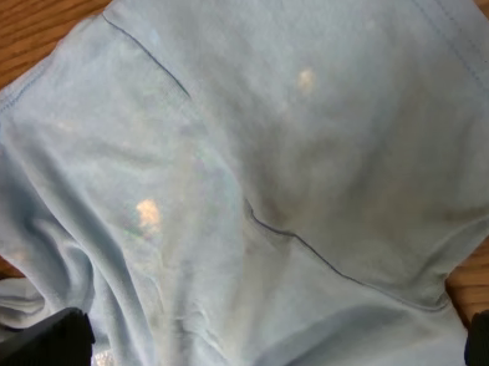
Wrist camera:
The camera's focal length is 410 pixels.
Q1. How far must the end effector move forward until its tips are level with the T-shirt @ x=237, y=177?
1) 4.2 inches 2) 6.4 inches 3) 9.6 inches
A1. 1

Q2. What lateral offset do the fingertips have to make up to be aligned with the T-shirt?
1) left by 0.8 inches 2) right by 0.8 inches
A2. 1

